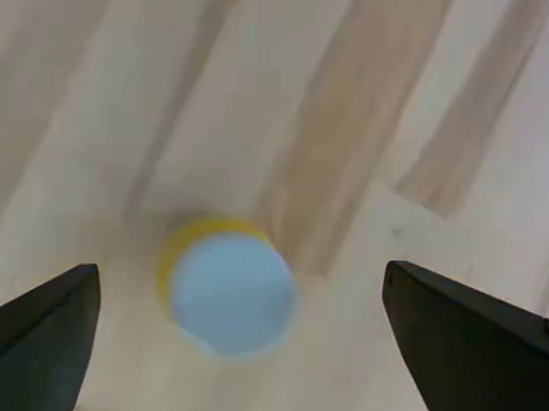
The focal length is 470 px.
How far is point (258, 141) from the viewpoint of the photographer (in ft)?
0.669

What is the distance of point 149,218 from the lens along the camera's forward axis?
0.192 metres

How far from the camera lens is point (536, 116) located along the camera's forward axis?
0.235 metres

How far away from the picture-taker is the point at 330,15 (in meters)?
0.213

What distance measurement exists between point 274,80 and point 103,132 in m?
0.076

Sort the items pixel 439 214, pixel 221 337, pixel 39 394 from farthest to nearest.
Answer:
pixel 439 214 → pixel 221 337 → pixel 39 394

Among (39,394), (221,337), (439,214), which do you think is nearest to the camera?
(39,394)

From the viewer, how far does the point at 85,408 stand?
0.604 ft

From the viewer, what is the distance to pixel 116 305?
18.8 cm

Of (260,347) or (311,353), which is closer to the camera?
(260,347)

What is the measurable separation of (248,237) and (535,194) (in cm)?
14.2

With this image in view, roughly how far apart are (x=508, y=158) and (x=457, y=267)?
56 millimetres

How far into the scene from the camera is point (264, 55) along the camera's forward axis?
0.205 m

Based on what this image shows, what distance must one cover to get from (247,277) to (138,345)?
0.058 m

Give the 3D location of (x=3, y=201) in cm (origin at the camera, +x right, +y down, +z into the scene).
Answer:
(-11.0, -0.2, 17.8)

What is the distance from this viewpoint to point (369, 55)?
0.217 meters

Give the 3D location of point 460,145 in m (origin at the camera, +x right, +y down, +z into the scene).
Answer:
(0.083, -0.027, 0.226)

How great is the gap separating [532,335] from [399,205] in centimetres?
14.2

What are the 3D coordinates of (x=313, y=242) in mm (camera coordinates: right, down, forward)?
(16, 16, 209)

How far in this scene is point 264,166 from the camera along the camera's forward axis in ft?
0.670

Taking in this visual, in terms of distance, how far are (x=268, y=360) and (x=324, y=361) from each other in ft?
0.082

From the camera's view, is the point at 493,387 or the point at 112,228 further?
the point at 112,228
